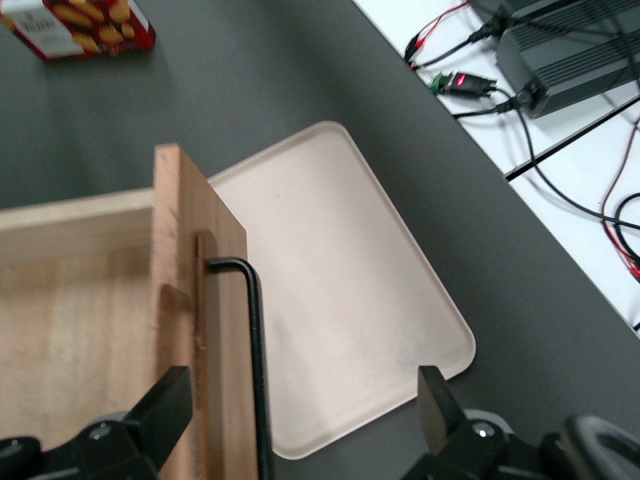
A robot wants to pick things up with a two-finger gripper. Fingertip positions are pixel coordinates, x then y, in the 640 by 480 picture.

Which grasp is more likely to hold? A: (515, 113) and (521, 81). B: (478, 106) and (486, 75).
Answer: B

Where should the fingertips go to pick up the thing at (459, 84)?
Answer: [[454, 105], [472, 68]]

